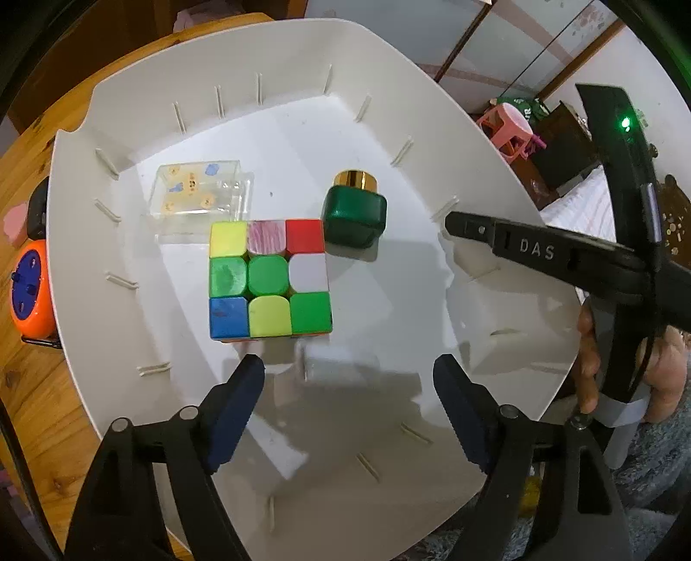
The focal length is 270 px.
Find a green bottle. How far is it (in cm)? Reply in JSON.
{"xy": [355, 212], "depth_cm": 14.8}
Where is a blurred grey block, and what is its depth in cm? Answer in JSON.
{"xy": [341, 367], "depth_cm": 16.5}
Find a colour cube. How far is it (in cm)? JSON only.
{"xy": [270, 281], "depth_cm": 11.2}
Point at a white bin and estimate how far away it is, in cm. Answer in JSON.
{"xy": [143, 302], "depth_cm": 13.7}
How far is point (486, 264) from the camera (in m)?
0.183
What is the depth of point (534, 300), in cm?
15.5
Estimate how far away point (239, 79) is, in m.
0.154
